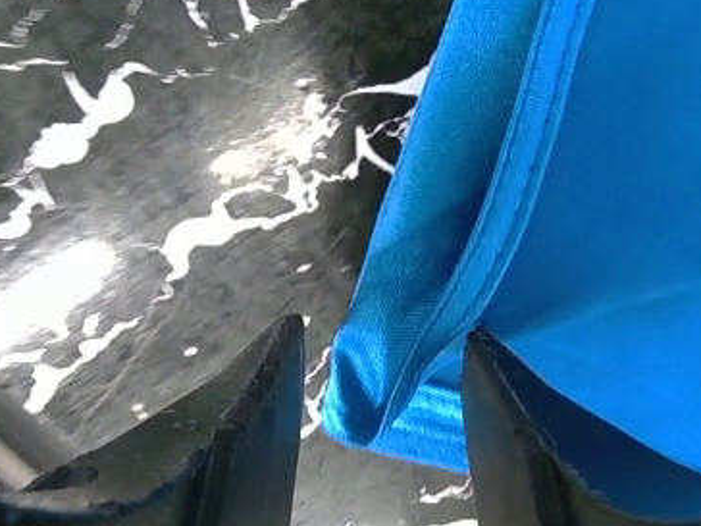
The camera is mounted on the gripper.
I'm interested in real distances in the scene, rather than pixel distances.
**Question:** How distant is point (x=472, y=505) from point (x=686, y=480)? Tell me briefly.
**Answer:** Close to 13.2 centimeters.

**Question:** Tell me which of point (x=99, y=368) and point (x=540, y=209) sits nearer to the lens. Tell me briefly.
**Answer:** Point (x=540, y=209) sits closer.

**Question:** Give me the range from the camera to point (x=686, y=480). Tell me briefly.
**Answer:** It's roughly 7.5 centimeters from the lens.

